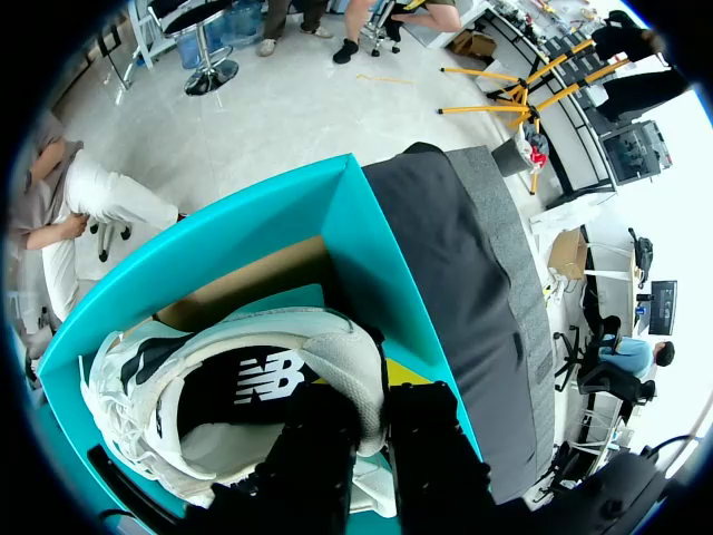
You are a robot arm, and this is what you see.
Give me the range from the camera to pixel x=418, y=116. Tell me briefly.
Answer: About 1203 mm from the camera.
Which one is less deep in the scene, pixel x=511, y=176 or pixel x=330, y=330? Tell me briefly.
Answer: Pixel x=330, y=330 is nearer the lens.
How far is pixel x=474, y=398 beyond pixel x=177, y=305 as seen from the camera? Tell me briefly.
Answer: It's 112 mm deeper.
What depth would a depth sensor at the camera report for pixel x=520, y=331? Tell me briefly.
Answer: Close to 322 mm.
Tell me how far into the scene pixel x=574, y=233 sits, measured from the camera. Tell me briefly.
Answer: It's roughly 1374 mm from the lens.
